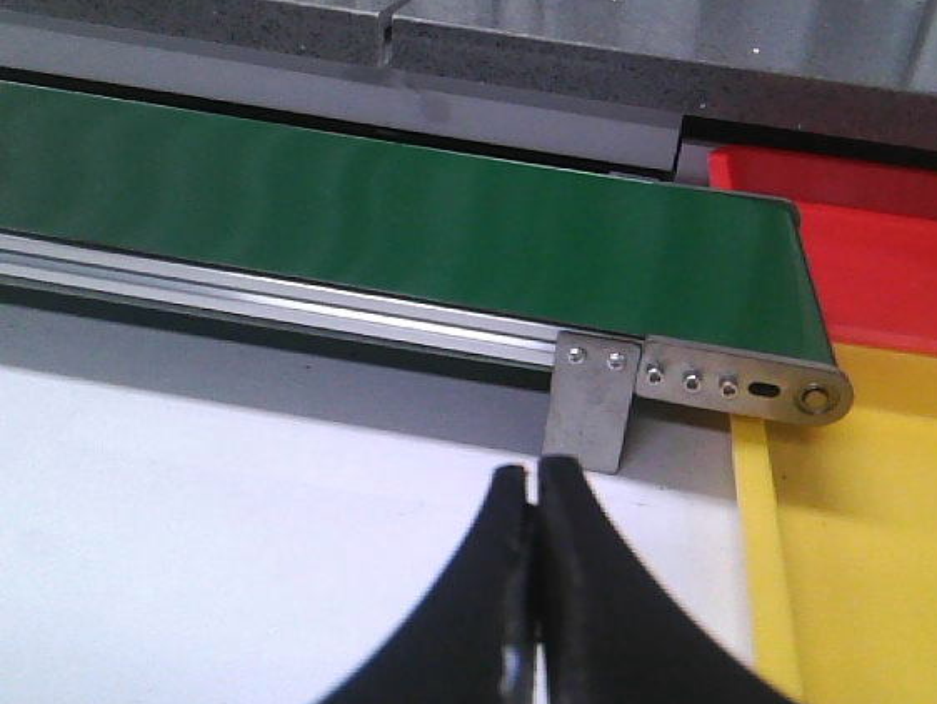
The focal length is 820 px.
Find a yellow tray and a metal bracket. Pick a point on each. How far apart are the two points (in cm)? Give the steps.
Yellow tray: pixel (906, 524), depth ≈ 33.9 cm
Metal bracket: pixel (594, 371), depth ≈ 32.5 cm
Offset across the image ≈ 14.3 cm
Depth offset = 33.9 − 32.5 = 1.4 cm
Distance = √(offset across the image² + depth offset²) = √(14.3² + 1.4²) = 14.4 cm
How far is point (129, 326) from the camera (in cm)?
41.0
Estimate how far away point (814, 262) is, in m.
0.529
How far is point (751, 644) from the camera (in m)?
0.261
